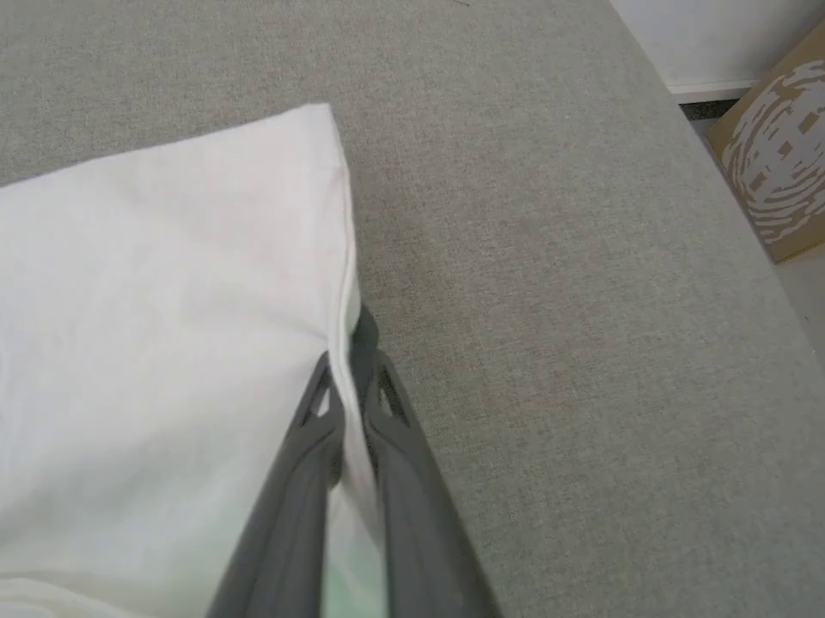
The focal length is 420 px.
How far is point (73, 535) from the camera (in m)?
0.132
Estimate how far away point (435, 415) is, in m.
0.156
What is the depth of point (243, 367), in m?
0.143
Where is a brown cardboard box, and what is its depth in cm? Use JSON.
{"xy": [805, 162], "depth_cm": 52.2}
